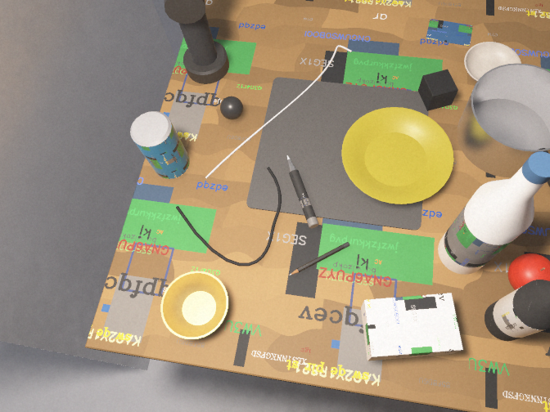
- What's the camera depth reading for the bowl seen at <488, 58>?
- about 88.7 cm
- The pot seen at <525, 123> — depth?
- about 82.6 cm
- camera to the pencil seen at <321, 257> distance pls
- about 75.8 cm
